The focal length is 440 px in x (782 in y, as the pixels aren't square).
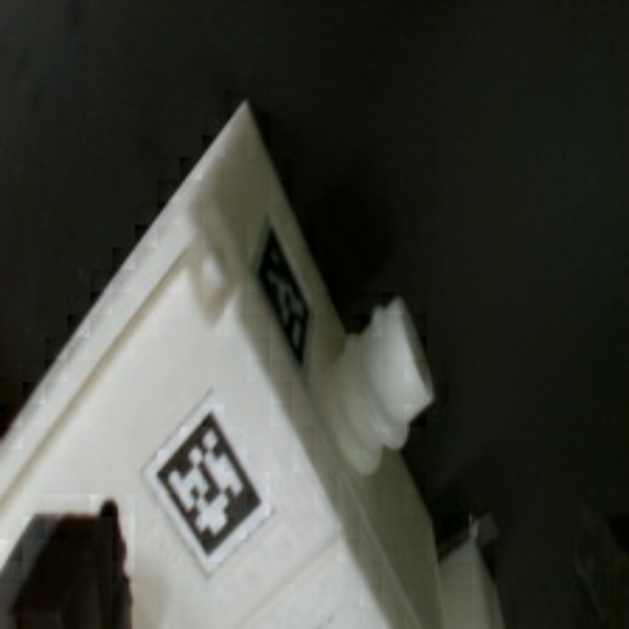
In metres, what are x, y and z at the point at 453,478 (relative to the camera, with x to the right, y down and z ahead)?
(0.054, 0.039, 0.180)

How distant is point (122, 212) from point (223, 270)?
0.244 feet

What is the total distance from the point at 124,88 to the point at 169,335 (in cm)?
6.9

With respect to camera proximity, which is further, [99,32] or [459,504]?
[459,504]

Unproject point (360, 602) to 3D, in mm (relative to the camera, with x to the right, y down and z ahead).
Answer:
(11, 45, 122)

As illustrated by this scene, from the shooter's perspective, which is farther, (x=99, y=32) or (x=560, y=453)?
(x=560, y=453)

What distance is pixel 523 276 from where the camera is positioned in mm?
155

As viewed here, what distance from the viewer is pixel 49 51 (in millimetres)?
146

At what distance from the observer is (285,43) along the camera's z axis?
141 millimetres

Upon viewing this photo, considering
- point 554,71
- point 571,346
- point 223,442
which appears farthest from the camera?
point 571,346

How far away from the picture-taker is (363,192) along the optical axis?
0.496 feet

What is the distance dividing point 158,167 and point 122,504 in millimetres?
67

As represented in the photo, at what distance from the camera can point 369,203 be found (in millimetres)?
152

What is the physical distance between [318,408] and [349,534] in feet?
0.068

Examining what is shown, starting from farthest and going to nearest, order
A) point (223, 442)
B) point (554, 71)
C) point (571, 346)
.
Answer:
point (571, 346), point (554, 71), point (223, 442)

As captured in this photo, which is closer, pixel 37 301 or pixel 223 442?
pixel 223 442

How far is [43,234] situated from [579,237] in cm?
19.0

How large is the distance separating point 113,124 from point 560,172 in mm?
149

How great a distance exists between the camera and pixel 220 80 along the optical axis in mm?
145

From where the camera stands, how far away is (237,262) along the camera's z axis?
108 millimetres

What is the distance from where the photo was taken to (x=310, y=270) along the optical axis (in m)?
0.153

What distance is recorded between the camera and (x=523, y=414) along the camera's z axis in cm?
17.0

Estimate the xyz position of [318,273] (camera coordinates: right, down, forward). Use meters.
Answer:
(0.000, -0.007, 0.159)
